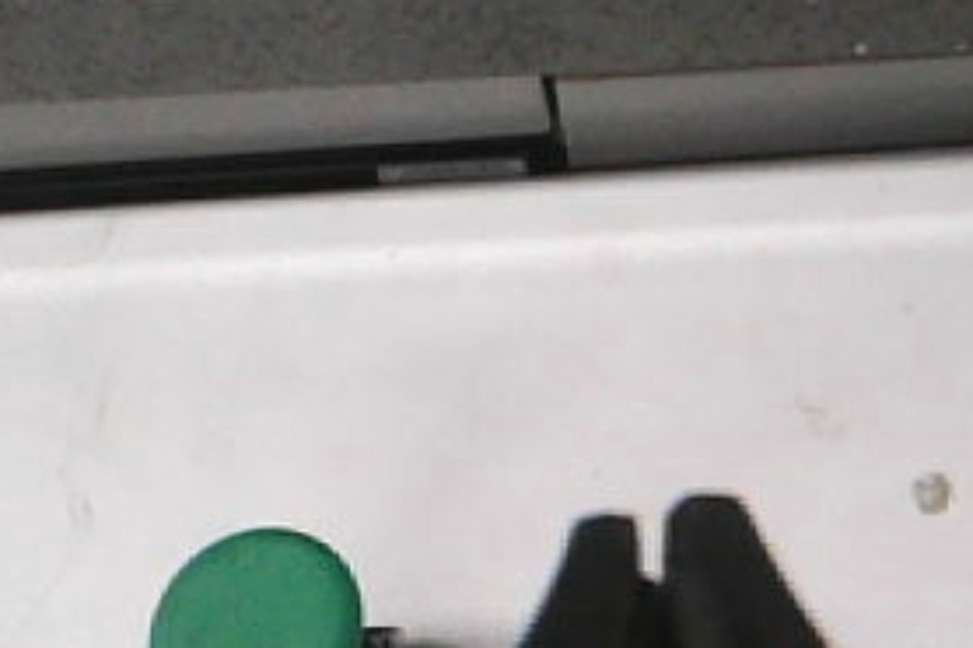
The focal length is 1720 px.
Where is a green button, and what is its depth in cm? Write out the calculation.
Location: (253, 635)
Opposite edges: (152, 635), (358, 635)
Size in pixels = 358 - 152 = 206 px
Physical size ≈ 3.7 cm
Distance from the camera = focal length · physical size / size in pixels = 1720 · 3.7 / 206 = 30.9 cm
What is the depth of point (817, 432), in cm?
40.8
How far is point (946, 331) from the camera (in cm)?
42.1
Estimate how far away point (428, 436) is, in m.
0.414
